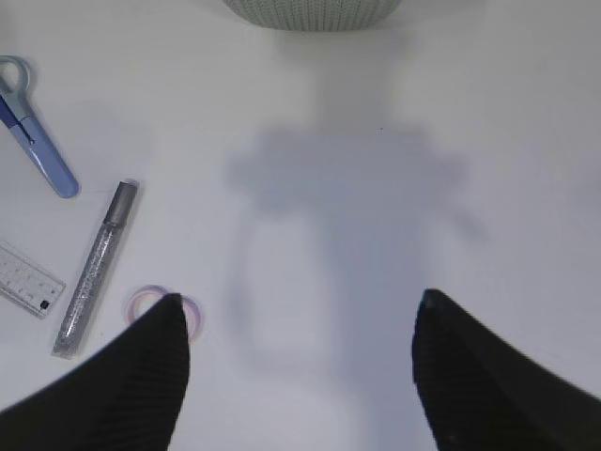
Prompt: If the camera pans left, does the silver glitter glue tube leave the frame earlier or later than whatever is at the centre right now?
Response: Later.

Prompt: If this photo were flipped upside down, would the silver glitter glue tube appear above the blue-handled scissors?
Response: Yes.

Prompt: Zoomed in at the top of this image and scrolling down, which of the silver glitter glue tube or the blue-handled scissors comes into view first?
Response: The blue-handled scissors.

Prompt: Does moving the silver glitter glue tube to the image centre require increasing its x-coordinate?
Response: Yes.

